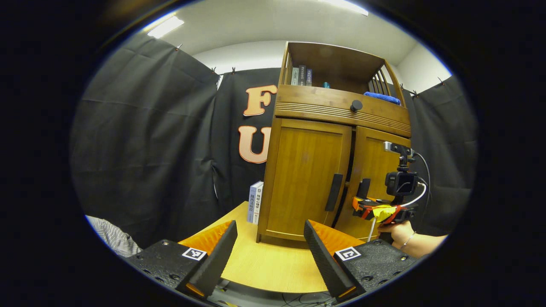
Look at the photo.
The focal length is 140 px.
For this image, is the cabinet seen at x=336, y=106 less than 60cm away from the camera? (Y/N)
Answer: Y
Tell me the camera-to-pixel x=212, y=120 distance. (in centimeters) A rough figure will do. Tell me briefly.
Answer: About 108cm.
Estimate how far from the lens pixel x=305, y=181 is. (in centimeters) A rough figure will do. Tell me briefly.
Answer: The depth is 44cm.
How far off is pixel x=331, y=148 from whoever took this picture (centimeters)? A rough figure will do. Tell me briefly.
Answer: Close to 43cm.
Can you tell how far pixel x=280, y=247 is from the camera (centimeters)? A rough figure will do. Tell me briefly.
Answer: The depth is 49cm.
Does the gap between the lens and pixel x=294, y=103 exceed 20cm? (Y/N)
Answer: Y
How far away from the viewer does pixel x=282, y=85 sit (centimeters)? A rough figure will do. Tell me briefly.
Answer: Around 47cm.
